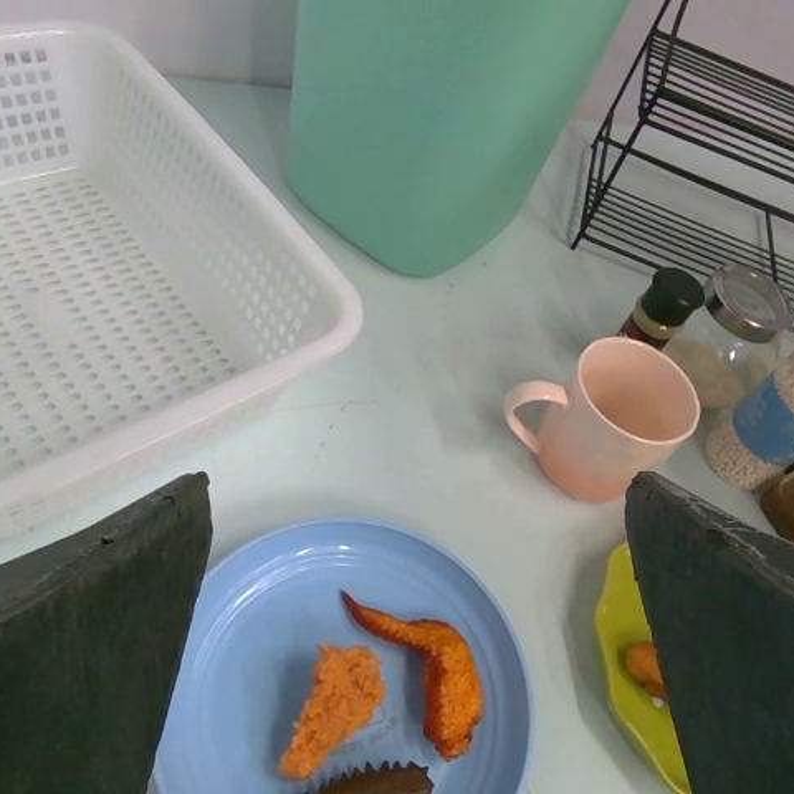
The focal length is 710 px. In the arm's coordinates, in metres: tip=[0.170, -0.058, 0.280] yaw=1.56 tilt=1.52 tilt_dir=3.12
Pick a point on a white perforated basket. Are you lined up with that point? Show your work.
White perforated basket: at (37, 290)
Spot straight below the gripper: (295, 744)
Error right in the picture ≈ -0.206 m
Error up in the picture ≈ 0.280 m
Picture right, in the arm's axes = (cos(yaw), sin(yaw)) = (cos(1.56), sin(1.56)) = (0.011, 1.000)
Picture up, in the arm's axes = (-sin(yaw), cos(yaw)) = (-1.000, 0.011)
Move = error right * picture right + error up * picture up = -0.206 * (0.011, 1.000) + 0.280 * (-1.000, 0.011) = (-0.282, -0.203) m
New position = tip + move = (0.170, -0.058) + (-0.282, -0.203) = (-0.112, -0.261) m
Distance to move = sqrt((-0.282)^2 + (-0.203)^2) = 0.347 m
Lined up (within 0.02 m)? 0.347 >= 0.02, so no
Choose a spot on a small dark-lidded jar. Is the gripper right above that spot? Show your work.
Small dark-lidded jar: at (670, 298)
Spot straight below the gripper: (295, 744)
Error right in the picture ≈ 0.230 m
Error up in the picture ≈ 0.292 m
Picture right, in the arm's axes = (cos(yaw), sin(yaw)) = (cos(1.56), sin(1.56)) = (0.011, 1.000)
Picture up, in the arm's axes = (-sin(yaw), cos(yaw)) = (-1.000, 0.011)
Move = error right * picture right + error up * picture up = 0.230 * (0.011, 1.000) + 0.292 * (-1.000, 0.011) = (-0.289, 0.233) m
New position = tip + move = (0.170, -0.058) + (-0.289, 0.233) = (-0.119, 0.175) m
Distance to move = sqrt((-0.289)^2 + 0.233^2) = 0.371 m
Lined up (within 0.02 m)? 0.371 >= 0.02, so no
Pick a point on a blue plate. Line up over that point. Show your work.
Blue plate: at (272, 611)
Spot straight below the gripper: (295, 744)
Error right in the picture ≈ -0.019 m
Error up in the picture ≈ 0.072 m
Picture right, in the arm's axes = (cos(yaw), sin(yaw)) = (cos(1.56), sin(1.56)) = (0.011, 1.000)
Picture up, in the arm's axes = (-sin(yaw), cos(yaw)) = (-1.000, 0.011)
Move = error right * picture right + error up * picture up = -0.019 * (0.011, 1.000) + 0.072 * (-1.000, 0.011) = (-0.072, -0.018) m
New position = tip + move = (0.170, -0.058) + (-0.072, -0.018) = (0.098, -0.076) m
Distance to move = sqrt((-0.072)^2 + (-0.018)^2) = 0.074 m
Lined up before the move (within 0.02 m)? 0.074 >= 0.02, so no
